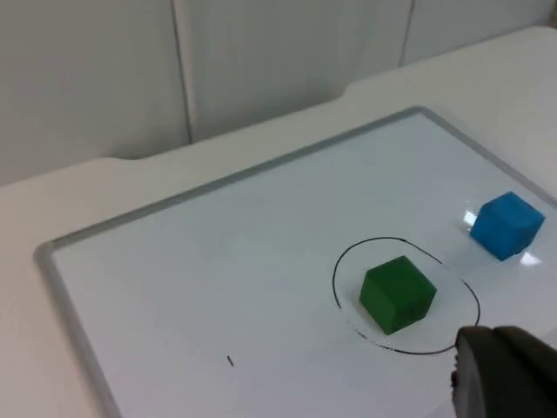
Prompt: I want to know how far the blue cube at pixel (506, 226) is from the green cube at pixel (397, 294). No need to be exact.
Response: 7 in

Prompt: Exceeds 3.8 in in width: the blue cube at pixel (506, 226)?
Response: no

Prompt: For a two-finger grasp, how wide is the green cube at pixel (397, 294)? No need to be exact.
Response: 3 in

